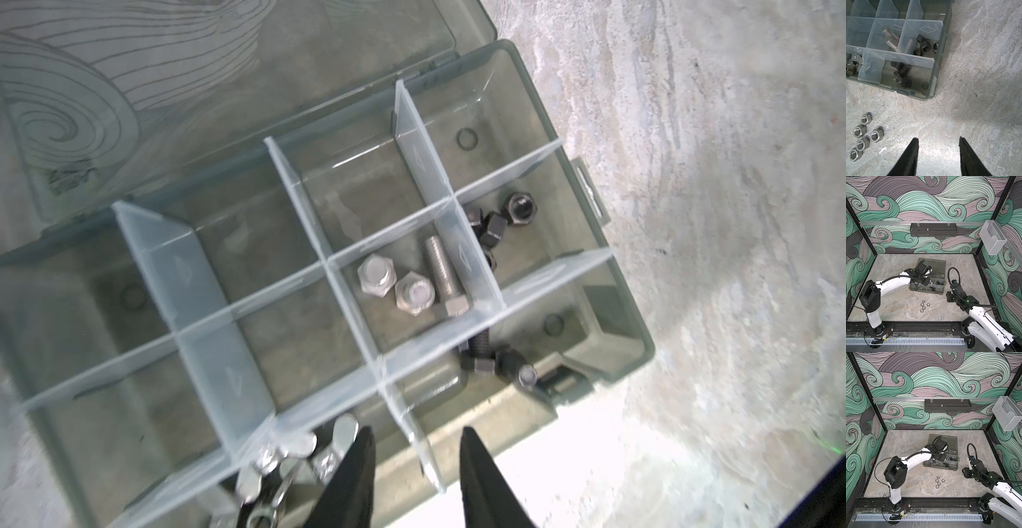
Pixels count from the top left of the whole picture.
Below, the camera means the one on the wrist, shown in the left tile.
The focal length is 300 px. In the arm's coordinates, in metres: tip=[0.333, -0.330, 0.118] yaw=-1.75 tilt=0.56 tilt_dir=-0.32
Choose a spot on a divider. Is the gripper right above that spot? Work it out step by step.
Divider: pixel (229, 365)
Spot straight below the gripper: (400, 365)
Gap right in the image ≈ -0.094 m
Gap up in the image ≈ 0.008 m
Image right, in the arm's axes = (cos(yaw), sin(yaw)) = (cos(-1.75), sin(-1.75)) = (-0.178, -0.984)
Image up, in the arm's axes = (-sin(yaw), cos(yaw)) = (0.984, -0.178)
Move = gap right × image right + gap up × image up = -0.094 × (-0.178, -0.984) + 0.008 × (0.984, -0.178) = (0.025, 0.091) m
Goal = tip + move = (0.333, -0.330) + (0.025, 0.091) = (0.358, -0.239) m
Length of the move = √(0.025² + 0.091²) = 0.094 m
Lined up (within 0.02 m)? 0.094 ≥ 0.02, so no
